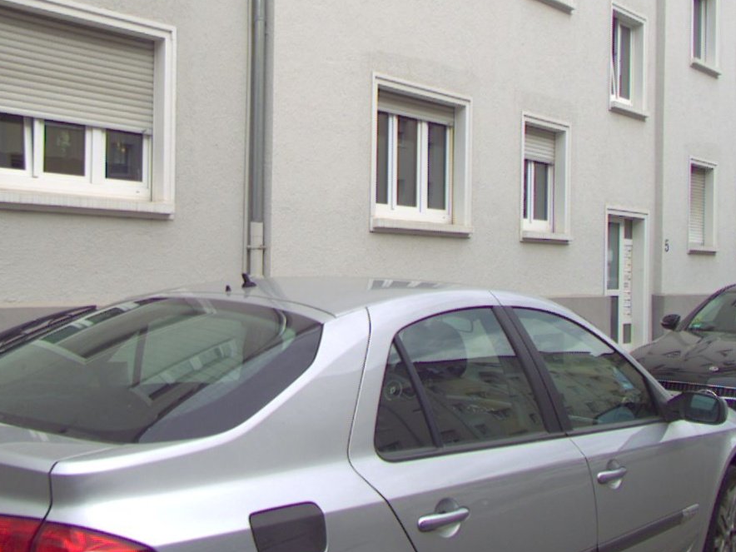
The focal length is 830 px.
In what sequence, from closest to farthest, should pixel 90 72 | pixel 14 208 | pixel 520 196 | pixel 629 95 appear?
pixel 14 208
pixel 90 72
pixel 520 196
pixel 629 95

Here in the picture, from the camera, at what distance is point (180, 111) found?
701cm

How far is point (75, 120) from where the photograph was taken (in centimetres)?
640

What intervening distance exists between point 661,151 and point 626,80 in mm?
1272

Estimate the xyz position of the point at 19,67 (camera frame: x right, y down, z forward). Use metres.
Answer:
(-2.67, -1.54, 5.99)

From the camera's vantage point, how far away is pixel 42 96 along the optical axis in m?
6.15

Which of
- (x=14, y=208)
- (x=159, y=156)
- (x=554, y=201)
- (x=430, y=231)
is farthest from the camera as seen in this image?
(x=554, y=201)

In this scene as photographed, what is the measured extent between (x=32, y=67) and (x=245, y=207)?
7.60ft

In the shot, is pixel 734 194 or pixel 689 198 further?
pixel 734 194

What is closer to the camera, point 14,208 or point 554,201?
point 14,208

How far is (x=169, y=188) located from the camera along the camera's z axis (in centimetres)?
698

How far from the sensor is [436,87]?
9.54 meters

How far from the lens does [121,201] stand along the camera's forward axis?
21.3 ft

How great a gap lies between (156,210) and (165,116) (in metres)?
0.81

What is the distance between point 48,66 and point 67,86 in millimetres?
218

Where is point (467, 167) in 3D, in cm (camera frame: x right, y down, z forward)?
(113, -124, 1012)

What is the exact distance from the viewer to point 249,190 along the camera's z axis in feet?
25.1

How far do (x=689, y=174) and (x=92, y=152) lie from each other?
1139 cm

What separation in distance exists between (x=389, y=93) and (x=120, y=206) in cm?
374

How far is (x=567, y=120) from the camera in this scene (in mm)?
11885

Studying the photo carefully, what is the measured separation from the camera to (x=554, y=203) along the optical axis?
12073 mm

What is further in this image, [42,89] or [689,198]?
[689,198]

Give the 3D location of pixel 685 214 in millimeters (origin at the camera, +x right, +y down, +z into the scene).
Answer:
(5220, -1007, 15066)
